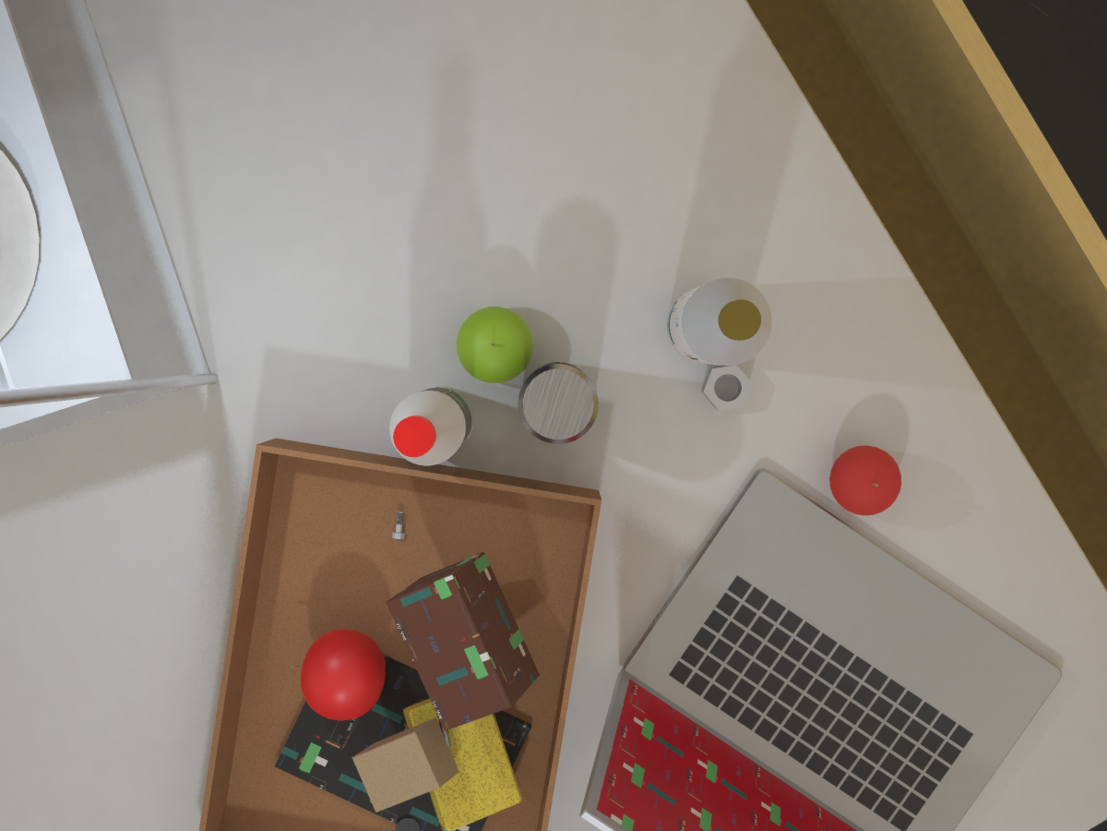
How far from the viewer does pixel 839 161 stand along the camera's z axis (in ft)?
3.708

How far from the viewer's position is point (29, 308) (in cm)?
92.4

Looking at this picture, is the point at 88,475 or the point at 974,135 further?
the point at 88,475

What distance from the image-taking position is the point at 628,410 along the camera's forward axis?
1.143m

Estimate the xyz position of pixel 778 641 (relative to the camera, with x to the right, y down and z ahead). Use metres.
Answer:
(0.205, 0.206, 1.141)

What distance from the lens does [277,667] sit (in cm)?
115.3

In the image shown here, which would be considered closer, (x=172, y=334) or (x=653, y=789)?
(x=653, y=789)

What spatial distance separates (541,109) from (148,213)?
1.205 feet

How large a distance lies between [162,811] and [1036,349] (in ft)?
3.099

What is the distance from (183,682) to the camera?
1.157 metres

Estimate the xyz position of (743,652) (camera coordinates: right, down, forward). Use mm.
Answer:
(174, 217, 1143)

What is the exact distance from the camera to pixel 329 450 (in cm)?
111.7

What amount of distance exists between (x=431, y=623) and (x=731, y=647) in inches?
11.40

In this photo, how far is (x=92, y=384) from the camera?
32.86 inches

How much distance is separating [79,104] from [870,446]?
0.772m

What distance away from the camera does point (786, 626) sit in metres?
1.140
